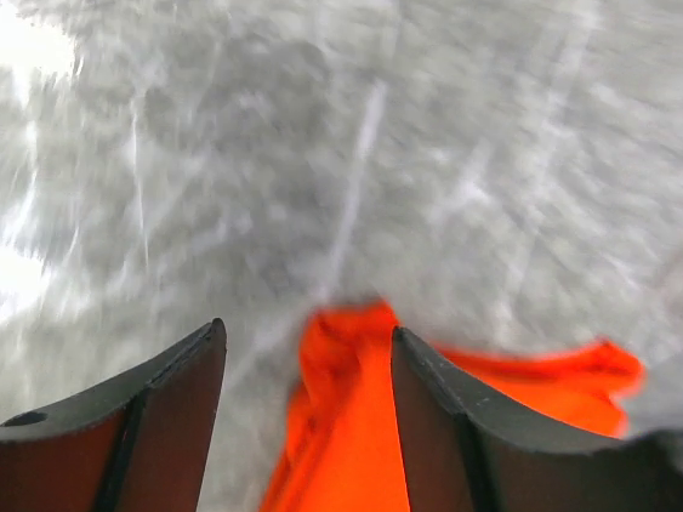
[INFO] the orange cloth near (334,508) lateral side: Right.
